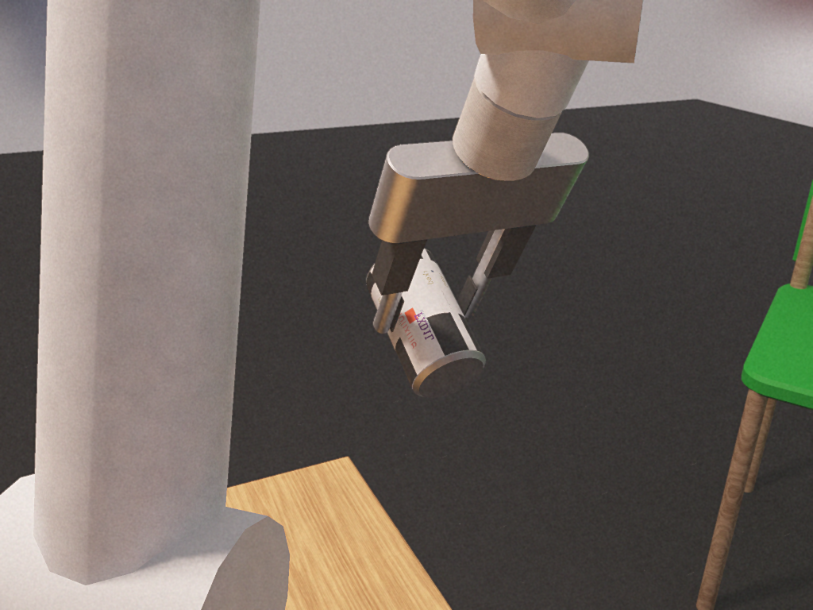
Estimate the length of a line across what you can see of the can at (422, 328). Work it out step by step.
True size ≈ 6.4 cm
Edges: (393, 344), (461, 309)
Size in the image = √((461 - 393)² + (344 - 309)²) = 76 px
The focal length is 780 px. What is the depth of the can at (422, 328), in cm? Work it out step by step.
Distance = focal length · true size / size in the image = 780 · 6.4 / 76 = 65.7 cm
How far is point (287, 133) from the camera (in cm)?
443.8
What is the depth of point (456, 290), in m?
2.502
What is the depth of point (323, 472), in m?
0.640
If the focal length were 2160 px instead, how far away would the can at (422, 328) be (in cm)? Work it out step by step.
Distance = focal length · true size / size in the image = 2160 · 6.4 / 76 = 181.9 cm
